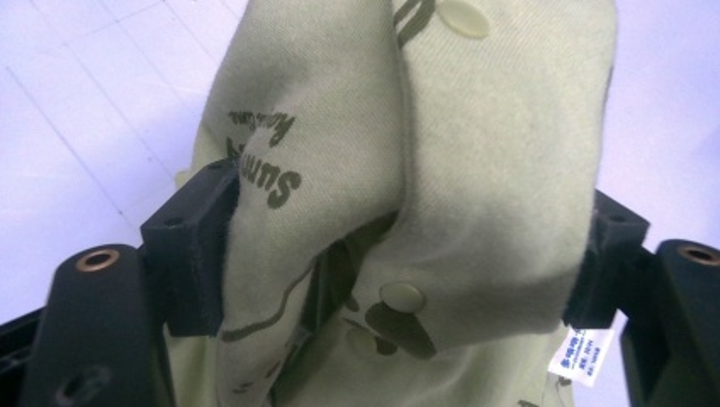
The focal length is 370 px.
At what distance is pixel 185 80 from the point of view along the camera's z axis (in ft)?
0.702

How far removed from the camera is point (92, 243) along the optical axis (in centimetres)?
18.0

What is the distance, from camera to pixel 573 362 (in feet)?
0.695

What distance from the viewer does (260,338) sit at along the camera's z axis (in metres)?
0.081

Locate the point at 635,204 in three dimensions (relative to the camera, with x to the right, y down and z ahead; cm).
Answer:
(19.0, 0.0, 25.3)

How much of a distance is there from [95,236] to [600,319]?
0.210 m

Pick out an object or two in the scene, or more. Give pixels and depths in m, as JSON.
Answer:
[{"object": "garment", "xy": [476, 144], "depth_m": 0.059}]

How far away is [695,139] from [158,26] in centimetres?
38.8

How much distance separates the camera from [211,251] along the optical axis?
76mm

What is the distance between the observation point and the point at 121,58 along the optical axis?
21.0 centimetres

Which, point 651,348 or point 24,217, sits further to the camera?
point 24,217

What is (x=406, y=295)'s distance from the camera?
7.5 cm

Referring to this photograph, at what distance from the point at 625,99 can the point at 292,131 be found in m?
0.308

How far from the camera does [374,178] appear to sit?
0.064 metres

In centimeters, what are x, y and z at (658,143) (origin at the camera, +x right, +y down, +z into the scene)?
(22.2, -4.5, 27.3)

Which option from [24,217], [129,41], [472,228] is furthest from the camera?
[129,41]

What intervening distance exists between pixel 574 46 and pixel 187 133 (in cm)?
19.7
